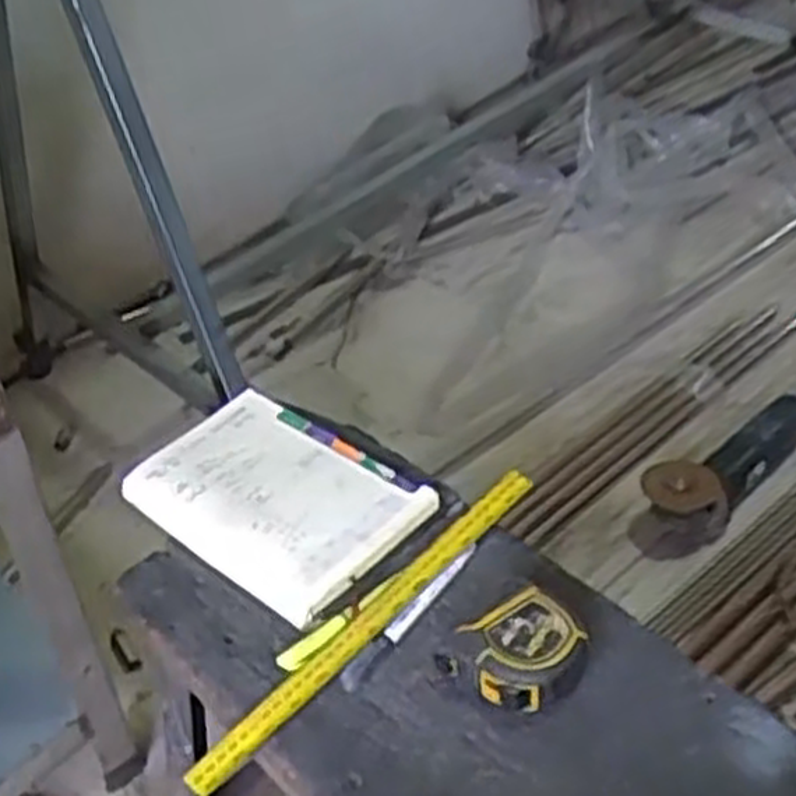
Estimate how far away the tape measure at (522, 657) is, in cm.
72.0
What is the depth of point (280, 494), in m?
0.854
